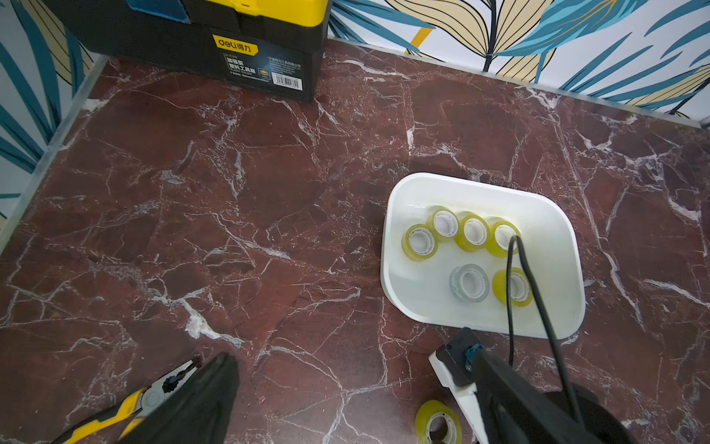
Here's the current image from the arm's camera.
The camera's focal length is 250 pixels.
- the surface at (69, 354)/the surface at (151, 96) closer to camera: The surface at (69, 354).
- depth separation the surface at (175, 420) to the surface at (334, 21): 37.7 cm.
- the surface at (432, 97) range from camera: 43.4 cm.
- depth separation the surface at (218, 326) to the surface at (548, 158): 14.8 cm.
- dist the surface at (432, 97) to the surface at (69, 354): 57.3 cm.
